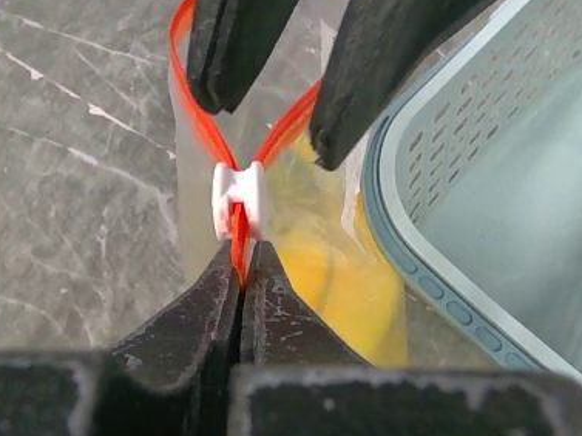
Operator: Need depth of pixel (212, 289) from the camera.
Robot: roughly 4.2 in
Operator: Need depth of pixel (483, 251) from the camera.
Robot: roughly 16.9 in
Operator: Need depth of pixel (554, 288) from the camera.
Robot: roughly 16.4 in
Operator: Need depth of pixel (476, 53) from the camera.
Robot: roughly 11.5 in
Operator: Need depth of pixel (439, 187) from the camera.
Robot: roughly 16.2 in
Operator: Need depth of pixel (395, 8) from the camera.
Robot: roughly 3.2 in
